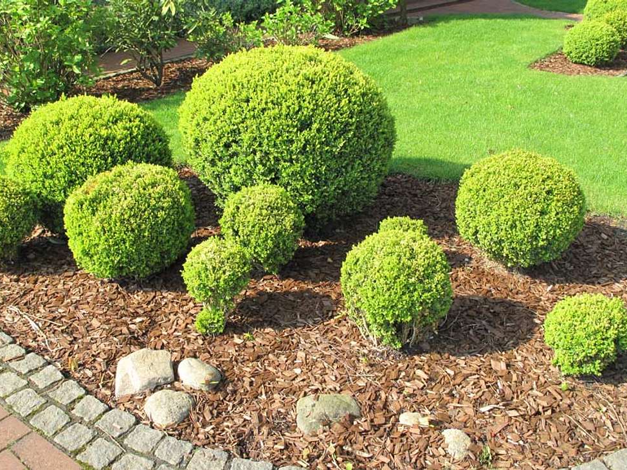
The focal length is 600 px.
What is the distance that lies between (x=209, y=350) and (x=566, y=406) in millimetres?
2558

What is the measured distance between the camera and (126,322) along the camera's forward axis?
490 centimetres

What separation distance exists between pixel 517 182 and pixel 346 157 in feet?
4.79

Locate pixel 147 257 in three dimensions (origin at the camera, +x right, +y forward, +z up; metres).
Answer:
(-1.40, 5.05, -0.19)

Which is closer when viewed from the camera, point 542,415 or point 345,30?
point 542,415

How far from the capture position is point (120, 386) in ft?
13.9

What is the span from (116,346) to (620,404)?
366 cm

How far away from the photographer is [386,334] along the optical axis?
14.3 feet

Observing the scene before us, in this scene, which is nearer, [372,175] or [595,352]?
[595,352]

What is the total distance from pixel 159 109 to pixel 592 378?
24.6ft

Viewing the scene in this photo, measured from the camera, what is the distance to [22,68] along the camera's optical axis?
865cm

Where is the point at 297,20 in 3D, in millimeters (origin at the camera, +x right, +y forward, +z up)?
(-328, 12183, 4356)

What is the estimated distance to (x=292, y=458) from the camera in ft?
12.2

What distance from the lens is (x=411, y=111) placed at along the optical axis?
9.44 m

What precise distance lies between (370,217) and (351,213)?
44 cm

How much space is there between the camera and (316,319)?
4.86 m

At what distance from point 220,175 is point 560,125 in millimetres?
5549

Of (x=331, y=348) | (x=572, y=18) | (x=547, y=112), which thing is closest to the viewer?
(x=331, y=348)

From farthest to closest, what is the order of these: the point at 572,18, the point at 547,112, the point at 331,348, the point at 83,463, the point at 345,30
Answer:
the point at 572,18 → the point at 345,30 → the point at 547,112 → the point at 331,348 → the point at 83,463

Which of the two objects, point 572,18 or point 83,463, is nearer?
point 83,463

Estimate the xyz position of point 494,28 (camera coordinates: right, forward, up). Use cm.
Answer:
(440, 1469, 501)

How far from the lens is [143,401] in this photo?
4150 mm

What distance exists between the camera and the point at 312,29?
1306cm
